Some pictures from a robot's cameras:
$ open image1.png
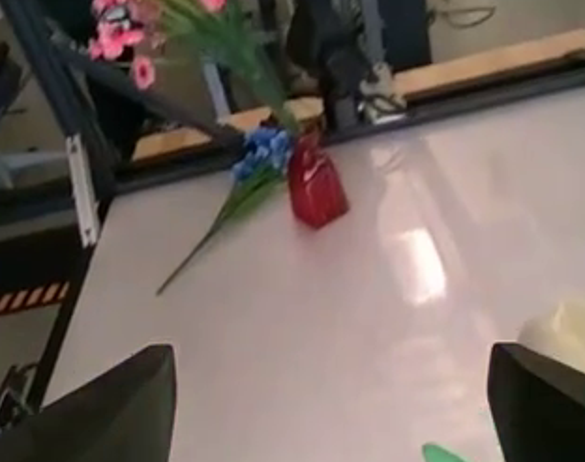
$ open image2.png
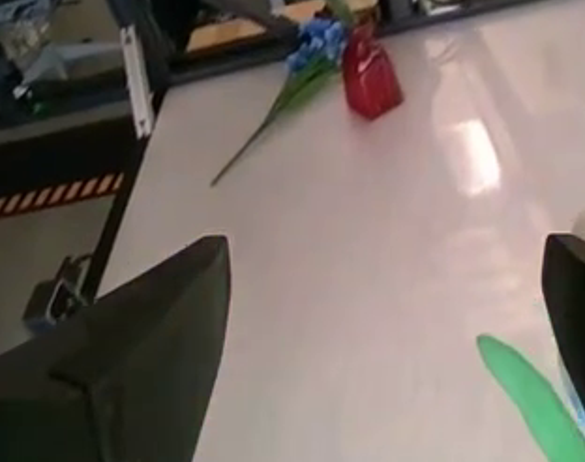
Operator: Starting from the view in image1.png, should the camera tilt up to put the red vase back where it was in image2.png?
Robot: no
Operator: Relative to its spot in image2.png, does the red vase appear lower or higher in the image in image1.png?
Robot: lower
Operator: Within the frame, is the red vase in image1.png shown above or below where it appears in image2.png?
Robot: below
